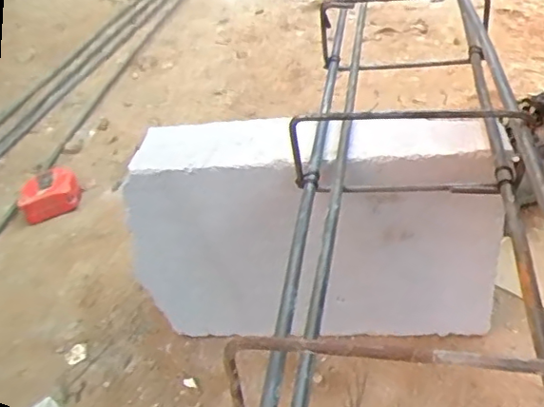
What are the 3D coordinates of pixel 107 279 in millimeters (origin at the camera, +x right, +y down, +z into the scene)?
(-193, 89, 664)

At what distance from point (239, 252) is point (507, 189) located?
0.229 metres

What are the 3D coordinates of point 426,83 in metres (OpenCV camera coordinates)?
(0.252, -0.196, 0.919)

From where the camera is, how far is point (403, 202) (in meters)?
0.436

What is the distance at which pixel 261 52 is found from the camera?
116.1cm

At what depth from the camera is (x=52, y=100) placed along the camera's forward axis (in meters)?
1.084

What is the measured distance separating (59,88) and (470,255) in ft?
3.030

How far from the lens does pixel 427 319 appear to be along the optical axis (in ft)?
1.685

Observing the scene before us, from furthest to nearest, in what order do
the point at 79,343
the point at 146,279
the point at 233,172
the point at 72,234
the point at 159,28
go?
1. the point at 159,28
2. the point at 72,234
3. the point at 79,343
4. the point at 146,279
5. the point at 233,172

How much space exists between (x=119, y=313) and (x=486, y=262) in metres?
0.385

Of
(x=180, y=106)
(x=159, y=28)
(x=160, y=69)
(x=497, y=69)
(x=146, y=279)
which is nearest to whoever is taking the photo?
(x=497, y=69)

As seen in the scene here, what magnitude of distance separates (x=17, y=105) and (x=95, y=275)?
56.6 cm

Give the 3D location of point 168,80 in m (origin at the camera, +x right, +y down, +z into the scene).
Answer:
(-0.197, -0.235, 1.073)

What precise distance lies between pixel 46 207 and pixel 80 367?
0.281 m

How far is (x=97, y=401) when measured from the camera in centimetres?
52.4

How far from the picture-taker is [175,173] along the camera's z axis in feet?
1.441

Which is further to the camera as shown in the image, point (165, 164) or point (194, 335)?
point (194, 335)

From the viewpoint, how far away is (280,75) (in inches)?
40.92

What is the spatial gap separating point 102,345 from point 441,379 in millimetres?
338

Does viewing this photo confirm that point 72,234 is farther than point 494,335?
Yes

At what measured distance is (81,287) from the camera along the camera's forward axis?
0.656 meters

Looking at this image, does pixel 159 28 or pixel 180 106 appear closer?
pixel 180 106

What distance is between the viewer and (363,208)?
0.443m
